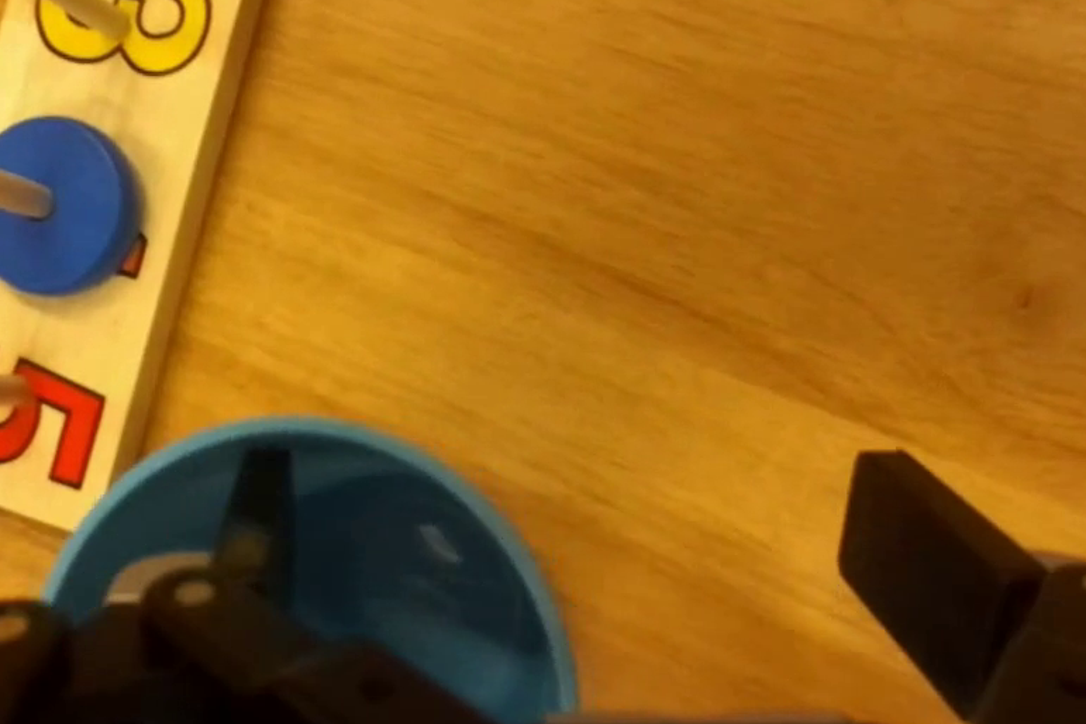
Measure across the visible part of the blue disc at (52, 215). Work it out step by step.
Actual span ≈ 3.8 cm
Endpoints: (52, 117), (52, 295)
Span in the image = 295 - 117 = 178 px
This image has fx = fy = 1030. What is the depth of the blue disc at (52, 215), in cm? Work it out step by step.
Depth = focal length × actual span / span in the image = 1030 × 3.8 / 178 = 22.0 cm
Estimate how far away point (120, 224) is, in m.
0.218
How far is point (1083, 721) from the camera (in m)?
0.087
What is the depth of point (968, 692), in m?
0.131
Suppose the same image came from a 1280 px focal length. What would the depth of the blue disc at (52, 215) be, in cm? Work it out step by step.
Depth = focal length × actual span / span in the image = 1280 × 3.8 / 178 = 27.3 cm
